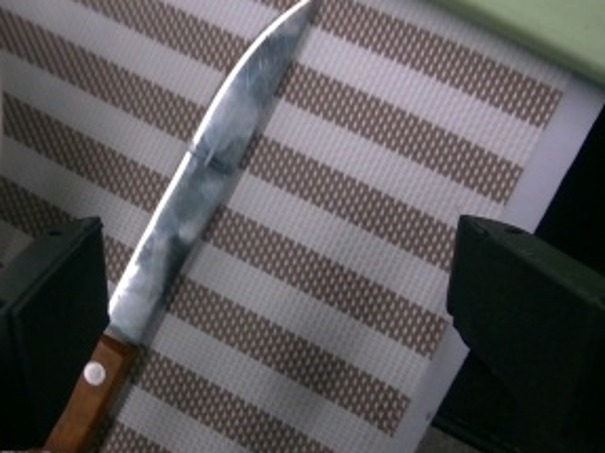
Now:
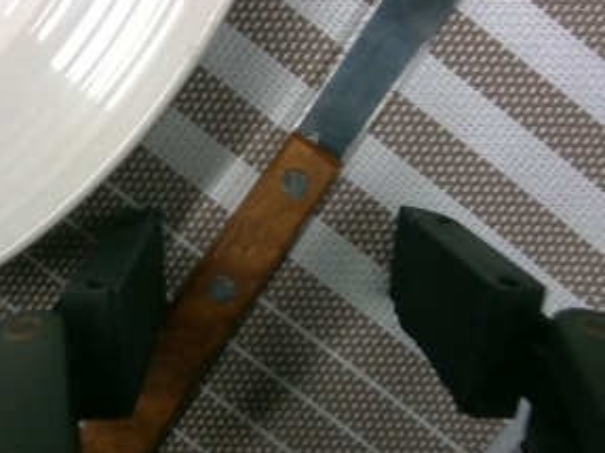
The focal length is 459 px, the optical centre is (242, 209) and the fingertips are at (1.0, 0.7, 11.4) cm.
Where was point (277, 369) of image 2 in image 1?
out of view
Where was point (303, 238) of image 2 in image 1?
[128, 405]
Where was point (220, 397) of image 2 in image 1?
out of view
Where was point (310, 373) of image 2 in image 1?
out of view
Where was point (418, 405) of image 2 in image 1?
out of view
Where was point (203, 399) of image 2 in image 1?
out of view
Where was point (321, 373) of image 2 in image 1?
out of view
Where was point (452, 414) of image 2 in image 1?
out of view
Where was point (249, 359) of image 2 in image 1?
out of view
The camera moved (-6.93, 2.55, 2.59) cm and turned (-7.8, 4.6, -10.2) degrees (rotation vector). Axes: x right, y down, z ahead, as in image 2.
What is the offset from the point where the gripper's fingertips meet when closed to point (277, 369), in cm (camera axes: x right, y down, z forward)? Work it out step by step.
Same point in image 1: out of view, so can't triangulate
Estimated depth ≈ 11.9 cm
Right of the camera = (x - centre x) × depth / focal length = (277 - 242) × 11.9 / 459 = 0.9 cm
Down from the camera = (y - centre y) × depth / focal length = (369 - 209) × 11.9 / 459 = 4.1 cm
From the fingertips = (right, down, depth) - fingertips = (0.9, 4.1, 11.9) - (1.0, 0.7, 11.4) = (-0.1, 3.4, 0.5) cm
Would closing now pinch that exact spot? no
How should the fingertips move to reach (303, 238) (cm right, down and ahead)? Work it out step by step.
Same point in image 1: (128, 405)
Lens distortion: small
With the camera's turn undone = (128, 405) rotated by (7.8, -4.6, 10.2) degrees = (67, 313)
Disparity in x = 67 - 303 = -236 px
Pixels from centre = 67 - 242 = -175 px
Depth = (focal length × move right - pixels from centre × move ahead) / disparity = (459 × (-6.93) - (-175) × 2.59) / (-236) = (-3180.87 - (-453.25)) / (-236) = -2727.62 / (-236) = 11.6 cm
Right of the camera = (x - centre x) × depth / focal length = (303 - 242) × 11.6 / 459 = 1.5 cm
Down from the camera = (y - centre y) × depth / focal length = (238 - 209) × 11.6 / 459 = 0.7 cm
From the fingertips = (right, down, depth) - fingertips = (1.5, 0.7, 11.6) - (1.0, 0.7, 11.4) = (0.5, 0.0, 0.2) cm
Would closing now pinch that exact spot? yes
